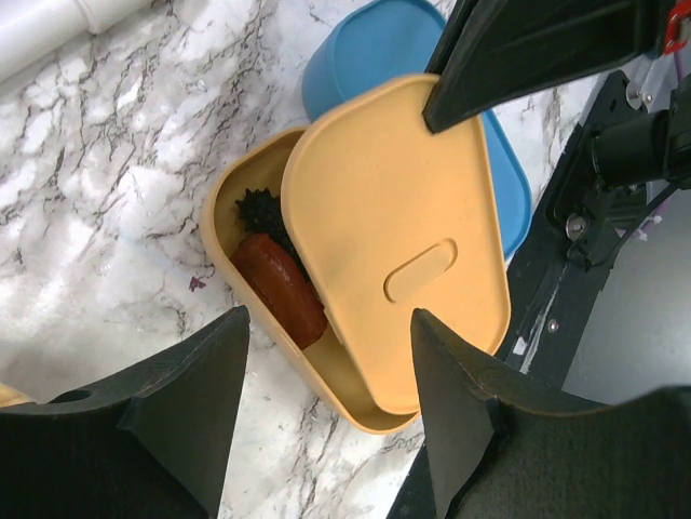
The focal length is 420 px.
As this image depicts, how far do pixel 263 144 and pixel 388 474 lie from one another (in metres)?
0.246

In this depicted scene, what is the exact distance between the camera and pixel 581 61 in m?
0.164

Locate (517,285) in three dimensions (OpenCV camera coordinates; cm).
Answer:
(15.2, 1.9, 38.0)

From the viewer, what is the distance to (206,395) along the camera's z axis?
0.102 metres

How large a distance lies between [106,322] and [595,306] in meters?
0.434

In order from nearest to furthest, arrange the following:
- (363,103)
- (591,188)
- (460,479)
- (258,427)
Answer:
(460,479) → (363,103) → (258,427) → (591,188)

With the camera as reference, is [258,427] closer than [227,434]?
No

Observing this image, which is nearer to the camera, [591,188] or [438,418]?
[438,418]

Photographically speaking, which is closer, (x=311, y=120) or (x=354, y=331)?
(x=354, y=331)

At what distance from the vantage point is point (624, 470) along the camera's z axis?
41mm

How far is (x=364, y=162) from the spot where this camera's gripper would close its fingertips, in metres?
0.069

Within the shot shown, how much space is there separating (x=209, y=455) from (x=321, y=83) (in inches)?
8.36

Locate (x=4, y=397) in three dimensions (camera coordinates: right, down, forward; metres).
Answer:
(-0.139, 0.054, 0.169)

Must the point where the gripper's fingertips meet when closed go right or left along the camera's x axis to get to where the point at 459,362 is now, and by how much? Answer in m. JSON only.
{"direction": "right", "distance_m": 0.031}

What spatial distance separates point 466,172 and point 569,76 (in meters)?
0.058

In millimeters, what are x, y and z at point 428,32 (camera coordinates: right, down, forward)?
(51, -150, 272)

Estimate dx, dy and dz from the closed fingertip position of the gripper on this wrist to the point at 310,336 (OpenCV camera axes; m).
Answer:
(-0.016, 0.024, 0.101)

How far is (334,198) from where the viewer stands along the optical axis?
0.580 ft

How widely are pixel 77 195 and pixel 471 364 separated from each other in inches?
8.66

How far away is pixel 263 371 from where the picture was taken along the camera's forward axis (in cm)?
26.7

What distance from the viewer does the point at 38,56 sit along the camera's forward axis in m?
0.200

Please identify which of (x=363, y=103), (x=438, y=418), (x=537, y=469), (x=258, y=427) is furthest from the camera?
(x=258, y=427)

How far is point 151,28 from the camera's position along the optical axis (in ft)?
0.779

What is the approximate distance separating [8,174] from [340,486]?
270 millimetres

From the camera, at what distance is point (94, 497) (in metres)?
0.062

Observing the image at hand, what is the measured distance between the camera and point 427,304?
0.749ft

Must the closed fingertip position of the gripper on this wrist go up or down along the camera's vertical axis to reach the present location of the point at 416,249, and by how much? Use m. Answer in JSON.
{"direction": "up", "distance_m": 0.026}
